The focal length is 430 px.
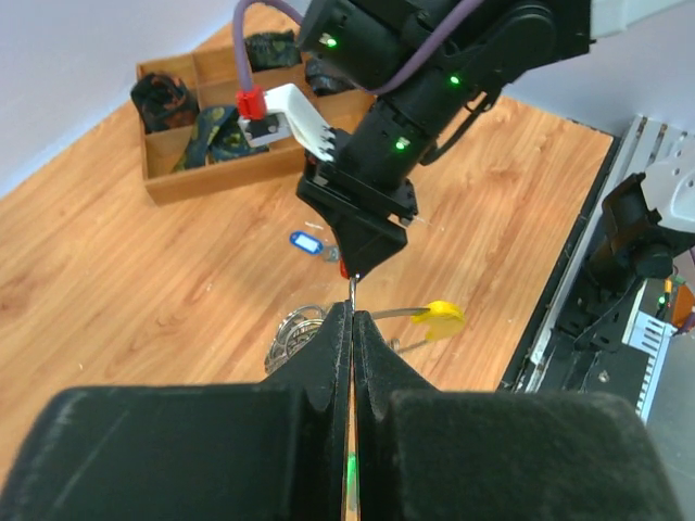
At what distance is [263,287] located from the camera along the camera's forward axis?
20.77 inches

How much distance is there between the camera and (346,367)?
92mm

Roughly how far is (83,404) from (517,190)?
0.627m

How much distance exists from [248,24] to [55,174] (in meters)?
0.441

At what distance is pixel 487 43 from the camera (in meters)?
0.241

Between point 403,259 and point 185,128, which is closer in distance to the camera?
point 403,259

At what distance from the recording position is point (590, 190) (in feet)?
1.958

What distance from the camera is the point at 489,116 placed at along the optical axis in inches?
26.32

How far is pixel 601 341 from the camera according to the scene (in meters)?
0.480

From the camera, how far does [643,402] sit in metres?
0.451

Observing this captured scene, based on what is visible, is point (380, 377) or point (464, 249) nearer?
point (380, 377)

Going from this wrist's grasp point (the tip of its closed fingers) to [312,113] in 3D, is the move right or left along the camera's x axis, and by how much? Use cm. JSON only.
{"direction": "left", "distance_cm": 3.3}

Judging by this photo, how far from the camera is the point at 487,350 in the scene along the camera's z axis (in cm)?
48.4

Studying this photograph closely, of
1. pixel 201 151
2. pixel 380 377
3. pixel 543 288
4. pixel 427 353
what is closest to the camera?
pixel 380 377

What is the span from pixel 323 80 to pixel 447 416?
635mm

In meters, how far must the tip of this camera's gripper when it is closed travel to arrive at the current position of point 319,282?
0.382

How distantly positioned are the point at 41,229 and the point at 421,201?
0.524m

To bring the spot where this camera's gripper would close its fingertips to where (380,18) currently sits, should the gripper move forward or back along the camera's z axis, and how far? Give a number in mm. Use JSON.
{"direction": "forward", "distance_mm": 105}

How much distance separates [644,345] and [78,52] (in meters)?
0.852

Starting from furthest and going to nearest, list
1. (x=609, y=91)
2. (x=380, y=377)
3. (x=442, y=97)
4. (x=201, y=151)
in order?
(x=609, y=91), (x=201, y=151), (x=442, y=97), (x=380, y=377)

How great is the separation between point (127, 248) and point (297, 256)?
0.227 m

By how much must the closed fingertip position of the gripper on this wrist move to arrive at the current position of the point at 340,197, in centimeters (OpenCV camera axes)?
(-1.0, -7.1, 18.1)

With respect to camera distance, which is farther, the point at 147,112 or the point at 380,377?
the point at 147,112

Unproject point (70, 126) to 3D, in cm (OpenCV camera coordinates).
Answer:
(-44.2, -21.5, 65.2)

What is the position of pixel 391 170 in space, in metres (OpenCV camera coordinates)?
(0.029, -0.072, 0.326)

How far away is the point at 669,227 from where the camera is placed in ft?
1.262

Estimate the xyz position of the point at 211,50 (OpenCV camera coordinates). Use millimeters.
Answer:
(-233, -349, 685)
